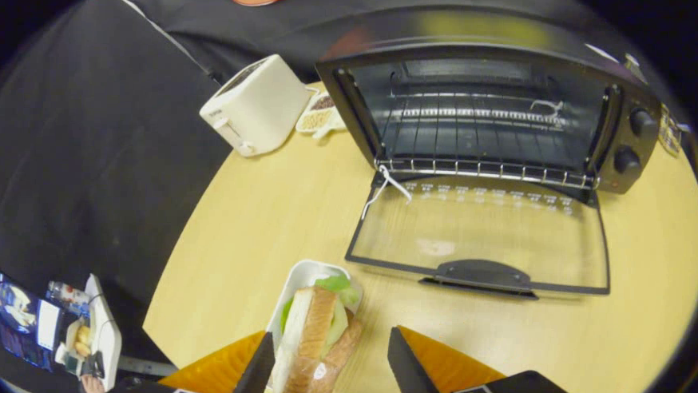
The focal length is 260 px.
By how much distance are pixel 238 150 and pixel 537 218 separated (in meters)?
0.500

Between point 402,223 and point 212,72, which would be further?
point 212,72

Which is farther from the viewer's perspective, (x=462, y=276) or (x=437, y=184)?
(x=437, y=184)

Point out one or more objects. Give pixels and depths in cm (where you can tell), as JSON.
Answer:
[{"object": "round wooden table", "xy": [261, 213], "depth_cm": 40.4}, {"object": "white toaster", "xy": [256, 105], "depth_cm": 39.3}, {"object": "glass door", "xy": [480, 241]}, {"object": "sandwich", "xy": [315, 357]}, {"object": "small white tray", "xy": [302, 281]}, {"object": "toaster oven", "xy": [492, 113]}]

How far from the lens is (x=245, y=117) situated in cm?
38.9

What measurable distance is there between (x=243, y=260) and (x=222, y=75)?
2.428ft

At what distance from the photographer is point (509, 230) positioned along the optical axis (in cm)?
23.5

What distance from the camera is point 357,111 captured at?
24.2 centimetres

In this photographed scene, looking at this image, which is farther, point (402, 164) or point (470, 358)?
point (402, 164)

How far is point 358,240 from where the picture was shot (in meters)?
0.281

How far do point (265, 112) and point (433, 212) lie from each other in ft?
1.076

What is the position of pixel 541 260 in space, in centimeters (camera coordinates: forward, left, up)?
(20.0, -20.0, -6.3)

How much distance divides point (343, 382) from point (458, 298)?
0.155 metres

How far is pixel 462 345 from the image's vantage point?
0.186 metres

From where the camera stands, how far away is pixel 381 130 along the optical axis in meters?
0.274

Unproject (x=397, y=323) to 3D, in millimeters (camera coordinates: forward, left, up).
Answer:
(224, -51, -143)

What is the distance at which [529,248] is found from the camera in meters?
0.213

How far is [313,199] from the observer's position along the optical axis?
377 millimetres
